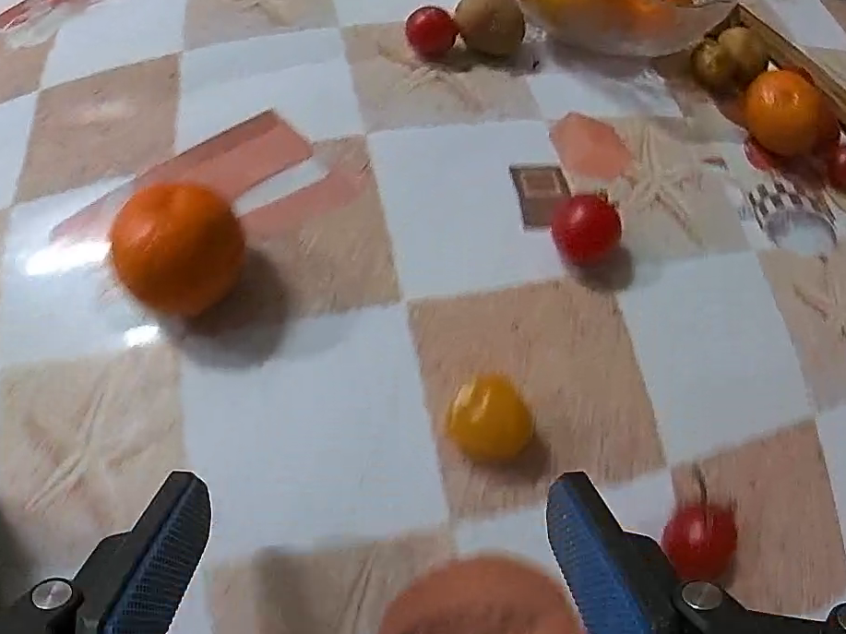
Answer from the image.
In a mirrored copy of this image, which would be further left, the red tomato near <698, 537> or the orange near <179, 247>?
the red tomato

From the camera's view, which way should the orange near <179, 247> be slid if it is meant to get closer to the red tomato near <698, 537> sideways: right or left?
right

